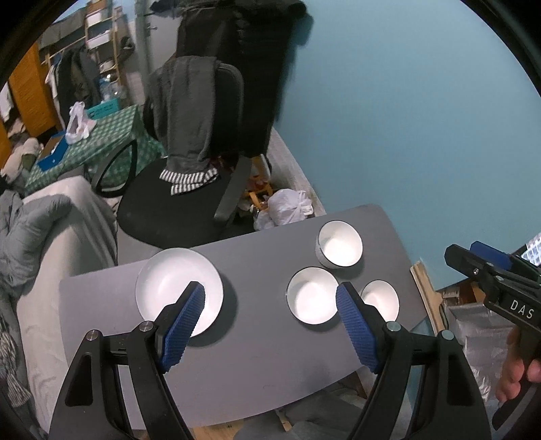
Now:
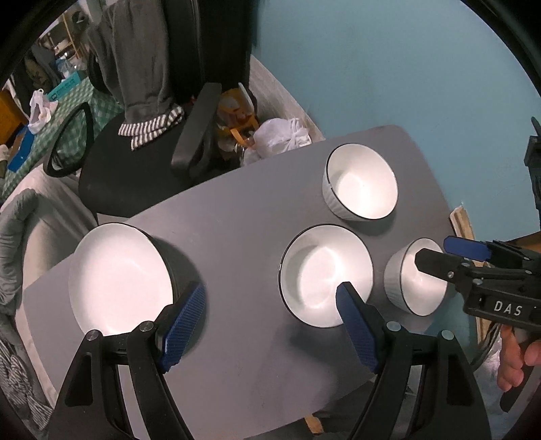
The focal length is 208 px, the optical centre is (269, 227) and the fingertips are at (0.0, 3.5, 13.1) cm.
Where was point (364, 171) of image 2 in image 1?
[343, 238]
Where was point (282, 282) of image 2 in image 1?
[288, 300]
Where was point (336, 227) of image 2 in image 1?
[321, 269]
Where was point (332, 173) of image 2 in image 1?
[322, 238]
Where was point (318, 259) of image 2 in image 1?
[309, 290]
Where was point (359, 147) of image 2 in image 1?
[342, 223]
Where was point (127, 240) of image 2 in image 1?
[192, 263]
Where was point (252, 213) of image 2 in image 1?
[271, 259]
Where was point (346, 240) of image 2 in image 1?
[327, 279]
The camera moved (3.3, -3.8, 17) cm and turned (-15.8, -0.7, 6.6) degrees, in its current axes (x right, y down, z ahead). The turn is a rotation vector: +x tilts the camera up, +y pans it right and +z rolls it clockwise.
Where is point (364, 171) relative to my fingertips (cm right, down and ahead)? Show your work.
Match in image 1: (343, 238)
Lens distortion: too large to triangulate
Depth by eye ≈ 27.6 cm
Right of the camera ≈ 14.0 cm
Down from the camera ≈ -8.3 cm
Offset = (right, down, depth) - fingertips = (14.0, -8.3, 27.6) - (0.0, 3.5, 13.1) = (14.0, -11.8, 14.5) cm
Between the fingers? no
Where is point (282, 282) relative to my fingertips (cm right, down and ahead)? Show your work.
Match in image 1: (288, 300)
Lens distortion: small
Corrected for the turn = (288, 300) rotated by (15.8, 0.7, -6.6) degrees = (294, 237)
Parallax in y = 237 - 282 = -45 px
Pixels from centre = 237 - 227 = 10 px
Depth = (focal length · move down - pixels from centre · move ahead) / parallax = (208 · (-3.8) - 10 · 17) / (-45) = (-790.4 - 170) / (-45) = -960.4 / (-45) = 21.3 cm
Right of the camera ≈ 1.4 cm
Down from the camera ≈ 5.8 cm
Offset = (right, down, depth) - fingertips = (1.4, 5.8, 21.3) - (0.0, 3.5, 13.1) = (1.4, 2.3, 8.2) cm
Between the fingers? no
